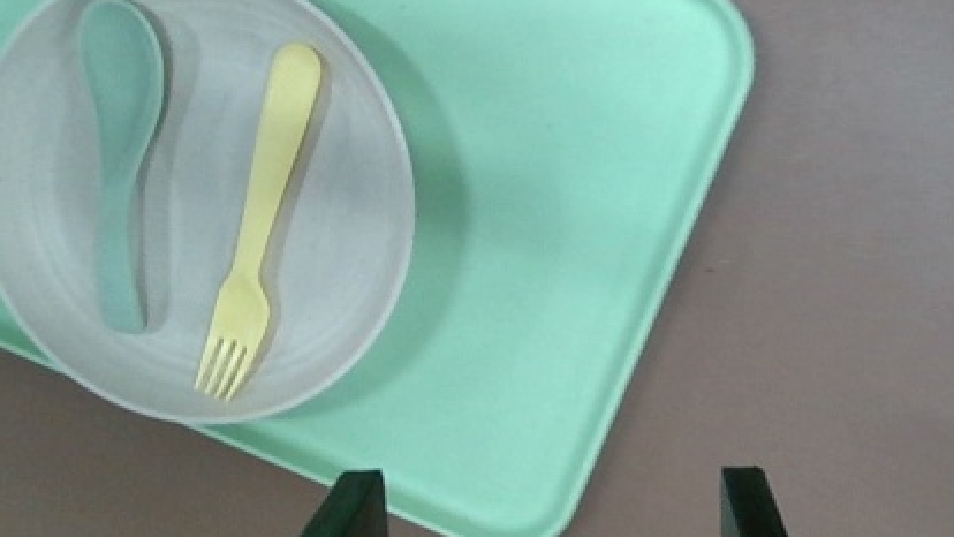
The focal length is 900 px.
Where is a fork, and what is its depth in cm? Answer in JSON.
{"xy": [245, 312], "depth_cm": 39.9}
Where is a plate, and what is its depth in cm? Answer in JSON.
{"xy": [337, 270], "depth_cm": 39.8}
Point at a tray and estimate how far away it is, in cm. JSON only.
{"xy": [568, 77], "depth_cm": 37.7}
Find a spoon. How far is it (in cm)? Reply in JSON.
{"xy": [123, 58], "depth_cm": 37.5}
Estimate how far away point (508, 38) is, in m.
0.378
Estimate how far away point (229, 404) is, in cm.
40.5
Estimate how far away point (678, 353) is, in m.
0.392
